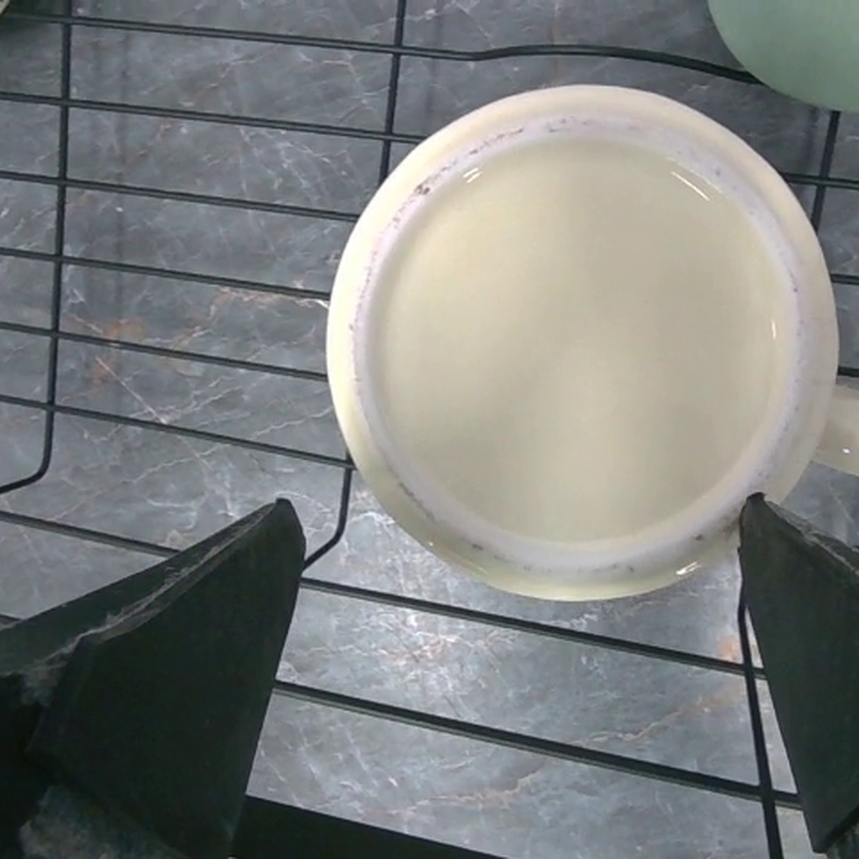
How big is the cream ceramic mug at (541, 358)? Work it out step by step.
Physical size ≈ 9.7 cm
Opposite edges: (344, 435), (820, 250)
Apparent size = sqrt((820 - 344)^2 + (435 - 250)^2) = 511 px
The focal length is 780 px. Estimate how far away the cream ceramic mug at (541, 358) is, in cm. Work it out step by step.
Depth = focal length * physical size / apparent size = 780 * 9.7 / 511 = 14.8 cm
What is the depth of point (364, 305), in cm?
14.9
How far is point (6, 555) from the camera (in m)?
0.32
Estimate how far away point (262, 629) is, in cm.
12.7
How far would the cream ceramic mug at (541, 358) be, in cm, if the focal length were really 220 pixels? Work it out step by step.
Depth = focal length * physical size / apparent size = 220 * 9.7 / 511 = 4.2 cm
